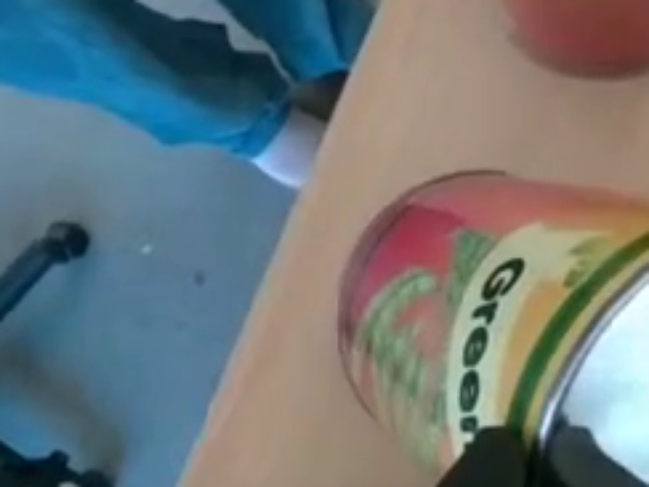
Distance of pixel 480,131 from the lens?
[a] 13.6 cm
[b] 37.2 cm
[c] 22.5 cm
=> [c]
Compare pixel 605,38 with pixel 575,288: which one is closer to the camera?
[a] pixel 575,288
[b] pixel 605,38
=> [a]
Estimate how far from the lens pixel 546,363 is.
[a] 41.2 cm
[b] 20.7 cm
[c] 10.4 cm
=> [c]
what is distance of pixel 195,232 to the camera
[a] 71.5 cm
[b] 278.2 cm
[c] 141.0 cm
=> [c]
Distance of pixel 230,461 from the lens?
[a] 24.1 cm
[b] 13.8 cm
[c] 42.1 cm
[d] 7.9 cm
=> [a]
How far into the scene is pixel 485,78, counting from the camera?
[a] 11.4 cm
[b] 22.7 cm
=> [b]
